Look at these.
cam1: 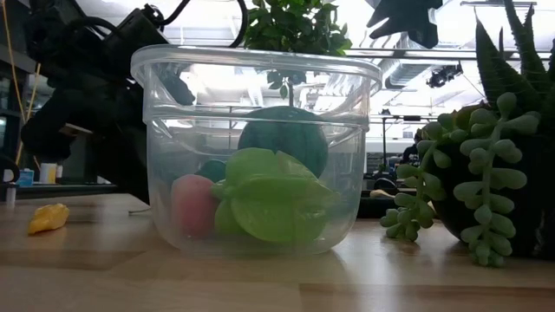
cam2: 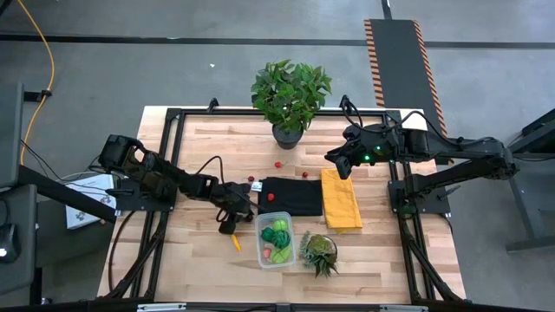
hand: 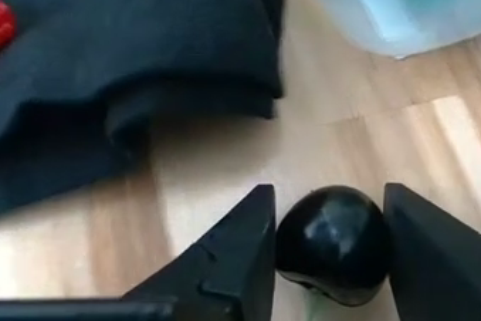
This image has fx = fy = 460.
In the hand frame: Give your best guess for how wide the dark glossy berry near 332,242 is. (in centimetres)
approx. 2.3 centimetres
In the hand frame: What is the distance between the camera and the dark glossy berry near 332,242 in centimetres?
approx. 8.9 centimetres
